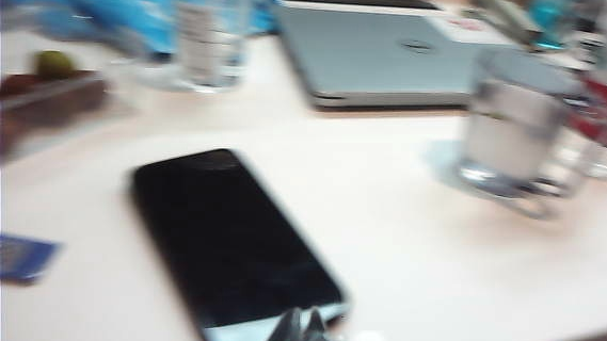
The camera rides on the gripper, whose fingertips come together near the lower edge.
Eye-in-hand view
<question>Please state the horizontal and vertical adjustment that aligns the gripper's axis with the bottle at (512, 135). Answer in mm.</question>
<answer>130 mm to the right, then 99 mm down</answer>
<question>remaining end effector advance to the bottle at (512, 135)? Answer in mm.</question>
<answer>about 259 mm</answer>
